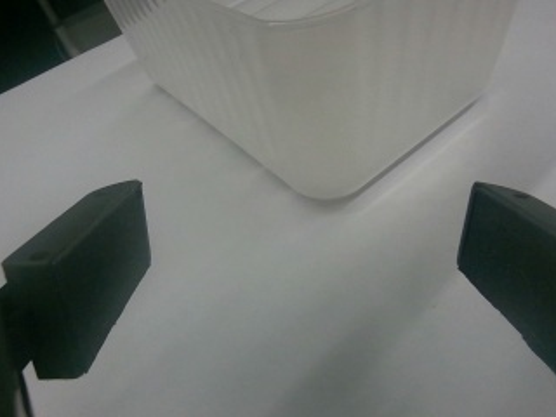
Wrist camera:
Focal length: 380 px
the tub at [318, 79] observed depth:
4.9 inches.
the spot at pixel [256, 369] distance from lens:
5.4 inches.
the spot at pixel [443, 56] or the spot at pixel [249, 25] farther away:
The spot at pixel [443, 56].
